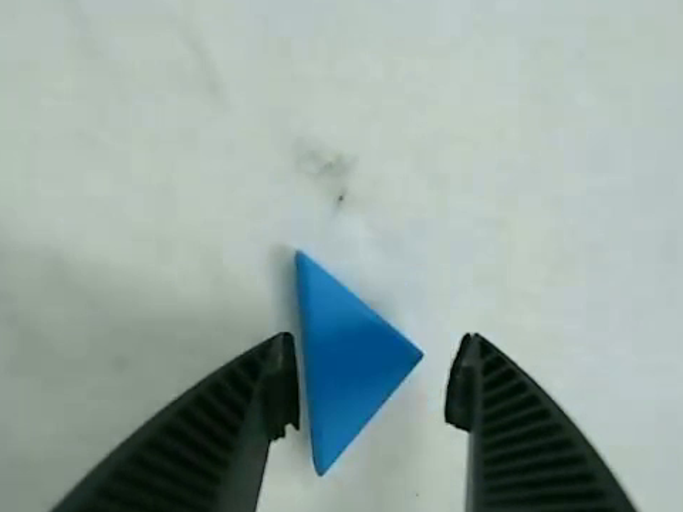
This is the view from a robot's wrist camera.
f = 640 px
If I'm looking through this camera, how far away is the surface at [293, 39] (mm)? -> 142 mm
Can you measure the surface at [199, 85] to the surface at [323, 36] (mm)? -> 29 mm
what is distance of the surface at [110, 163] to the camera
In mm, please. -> 138 mm
